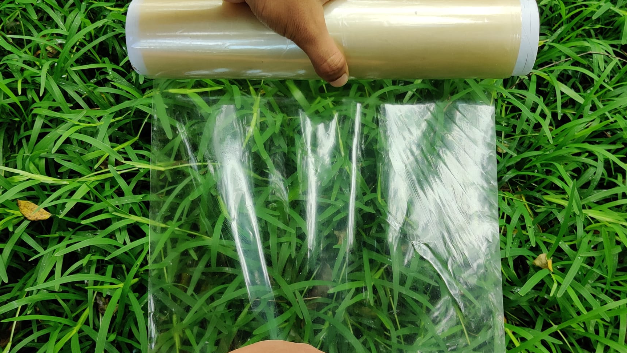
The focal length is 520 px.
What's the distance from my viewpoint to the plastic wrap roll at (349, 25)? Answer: 40.7 cm.
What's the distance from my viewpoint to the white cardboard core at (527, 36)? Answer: 40.2 cm.
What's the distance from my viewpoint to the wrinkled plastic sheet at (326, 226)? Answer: 45.1 cm.
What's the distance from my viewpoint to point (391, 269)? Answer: 44.2 cm.
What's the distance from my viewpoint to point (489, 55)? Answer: 40.8 cm.
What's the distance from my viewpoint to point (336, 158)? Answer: 45.8 cm.
